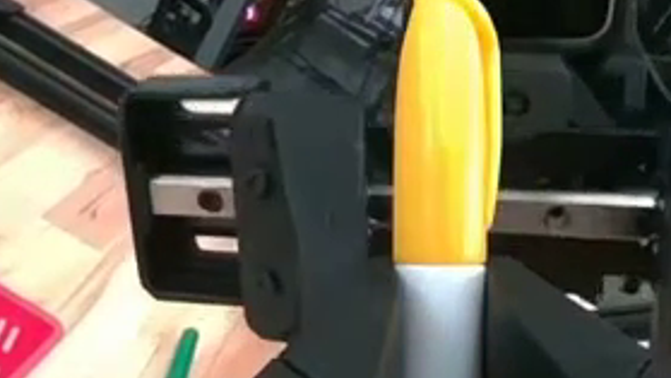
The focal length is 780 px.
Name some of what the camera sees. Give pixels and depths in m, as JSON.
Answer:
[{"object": "yellow cap", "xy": [446, 119], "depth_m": 0.099}]

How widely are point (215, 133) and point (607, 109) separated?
9.1cm

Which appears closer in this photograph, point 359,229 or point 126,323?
point 359,229

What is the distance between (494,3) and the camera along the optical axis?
0.584 feet

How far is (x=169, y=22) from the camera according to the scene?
2.471 m

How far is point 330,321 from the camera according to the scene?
0.277 ft

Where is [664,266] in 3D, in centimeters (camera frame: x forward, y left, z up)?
(12.9, -5.6, -1.3)

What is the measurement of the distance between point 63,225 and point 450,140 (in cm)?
44.9

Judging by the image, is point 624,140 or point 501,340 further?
point 624,140

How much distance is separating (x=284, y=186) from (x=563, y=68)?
0.071 metres

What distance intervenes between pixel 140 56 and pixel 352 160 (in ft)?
1.982

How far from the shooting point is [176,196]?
18.7cm

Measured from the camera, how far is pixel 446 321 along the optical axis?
0.097 m

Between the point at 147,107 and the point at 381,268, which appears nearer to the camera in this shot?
the point at 381,268

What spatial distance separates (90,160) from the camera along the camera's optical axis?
56.9cm

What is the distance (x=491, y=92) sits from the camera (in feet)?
0.345

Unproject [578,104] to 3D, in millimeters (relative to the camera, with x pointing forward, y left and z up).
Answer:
(172, -55, 19)

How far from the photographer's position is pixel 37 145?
553 mm
